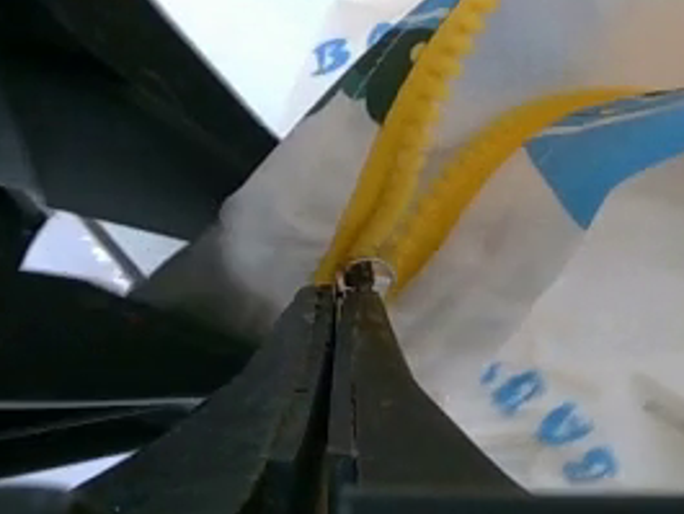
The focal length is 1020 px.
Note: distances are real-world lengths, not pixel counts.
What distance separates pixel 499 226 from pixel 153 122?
0.06 m

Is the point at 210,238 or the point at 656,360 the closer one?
the point at 210,238

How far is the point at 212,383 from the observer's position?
0.494 feet

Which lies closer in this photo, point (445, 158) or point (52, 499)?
point (52, 499)

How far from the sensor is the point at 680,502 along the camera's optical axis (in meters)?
0.03

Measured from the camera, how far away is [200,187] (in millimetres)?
172

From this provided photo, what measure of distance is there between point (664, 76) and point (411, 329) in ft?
0.20

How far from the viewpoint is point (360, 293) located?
141mm

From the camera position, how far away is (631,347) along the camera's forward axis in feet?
0.77

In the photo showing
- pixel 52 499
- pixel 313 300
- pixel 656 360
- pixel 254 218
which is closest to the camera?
pixel 52 499

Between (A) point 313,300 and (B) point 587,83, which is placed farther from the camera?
(B) point 587,83

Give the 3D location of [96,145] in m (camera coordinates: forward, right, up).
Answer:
(0.165, -0.040, 0.018)

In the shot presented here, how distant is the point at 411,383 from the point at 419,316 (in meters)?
0.06

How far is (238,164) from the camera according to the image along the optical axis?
0.16m

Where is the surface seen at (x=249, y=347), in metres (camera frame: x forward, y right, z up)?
(0.157, -0.014, -0.014)

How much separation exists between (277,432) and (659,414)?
174 millimetres

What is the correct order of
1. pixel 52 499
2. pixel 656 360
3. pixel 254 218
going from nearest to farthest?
pixel 52 499
pixel 254 218
pixel 656 360

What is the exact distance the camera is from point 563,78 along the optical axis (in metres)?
0.16

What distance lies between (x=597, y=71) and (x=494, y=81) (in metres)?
0.02

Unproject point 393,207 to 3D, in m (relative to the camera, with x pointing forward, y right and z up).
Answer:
(0.156, 0.008, 0.008)

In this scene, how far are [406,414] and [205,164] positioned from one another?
0.08 meters

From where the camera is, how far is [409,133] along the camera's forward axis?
15.0 centimetres

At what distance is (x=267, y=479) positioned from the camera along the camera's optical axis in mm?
80
